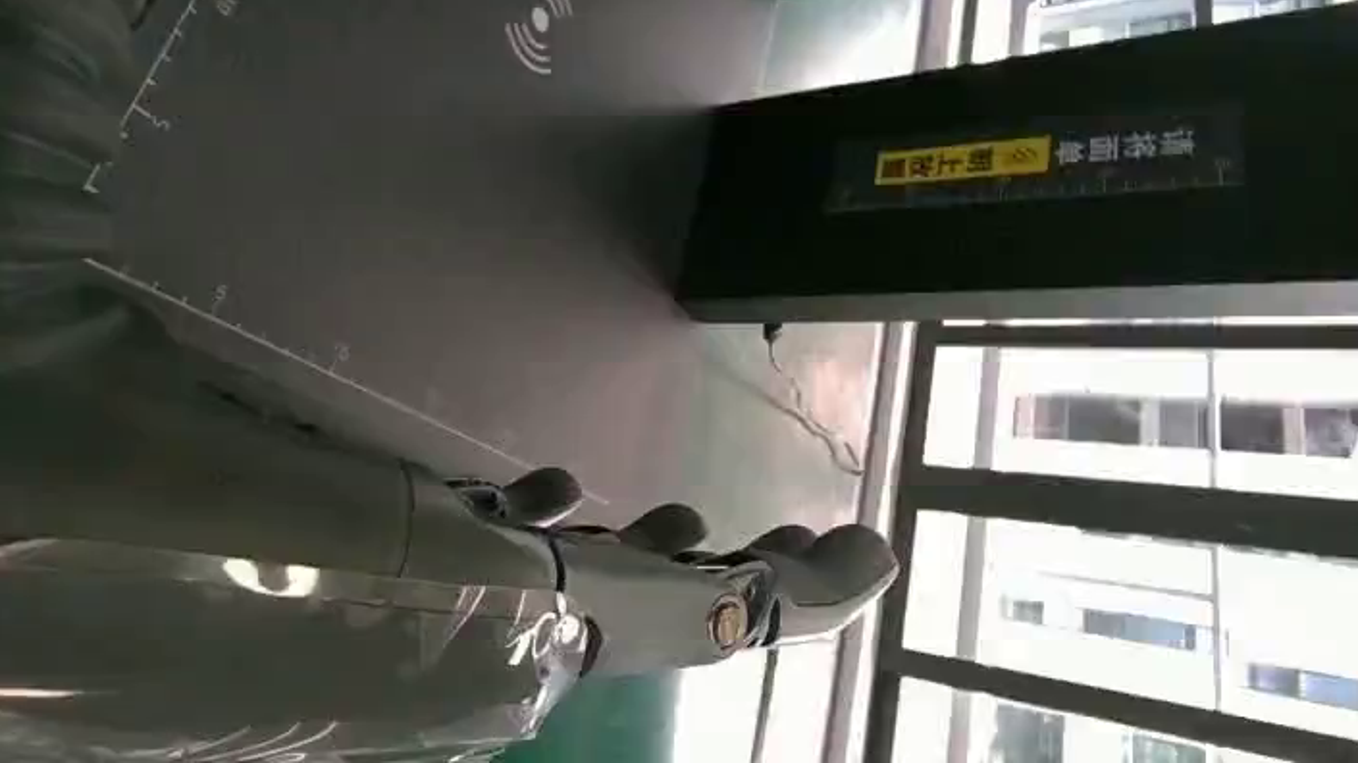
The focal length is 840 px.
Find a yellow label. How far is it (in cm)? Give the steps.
Location: (1006, 157)
Opposite edges: (878, 169), (1050, 154)
Apparent span = √((1050 - 878)² + (169 - 154)²) = 173 px
Physical span ≈ 9.1 cm
Depth = focal length · physical span / apparent span = 840 · 9.1 / 173 = 44.2 cm
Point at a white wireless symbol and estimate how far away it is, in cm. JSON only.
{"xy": [522, 31], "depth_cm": 41.0}
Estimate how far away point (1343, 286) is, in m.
0.346
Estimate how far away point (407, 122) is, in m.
0.342
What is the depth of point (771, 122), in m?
0.540
